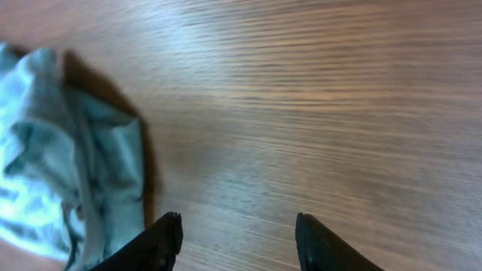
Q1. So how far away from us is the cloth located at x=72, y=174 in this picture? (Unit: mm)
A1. 179 mm.

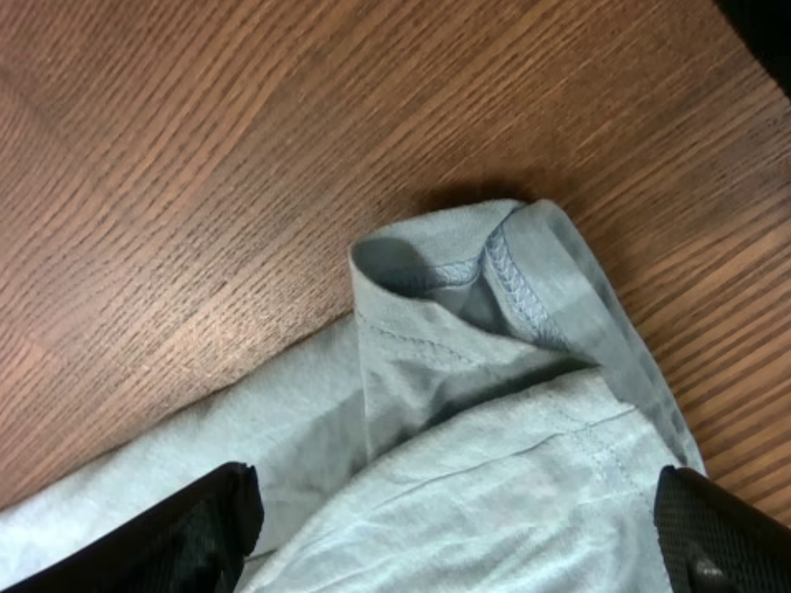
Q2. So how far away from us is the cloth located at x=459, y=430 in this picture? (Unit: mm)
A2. 169 mm.

